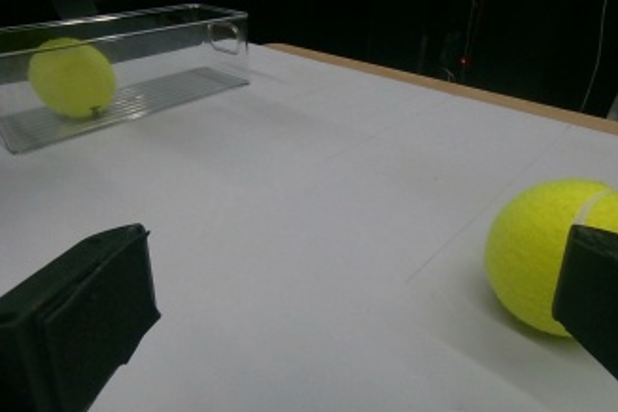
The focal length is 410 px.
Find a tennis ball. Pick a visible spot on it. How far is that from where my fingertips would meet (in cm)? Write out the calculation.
Where the fingertips would meet: pixel (351, 250), depth ≈ 11.2 cm
Tennis ball: pixel (70, 74), depth ≈ 32.3 cm
Forward = object depth − fingertip depth = 32.3 − 11.2 = 21.1 cm
Right of the fingertips ≈ -20.5 cm
Down from the fingertips ≈ -12.7 cm
Distance = √(forward² + right² + down²) = √(21.1² + (-20.5)² + (-12.7)²) = 32.0 cm
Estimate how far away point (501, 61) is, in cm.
159.1
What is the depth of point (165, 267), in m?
0.215
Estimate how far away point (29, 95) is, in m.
0.309
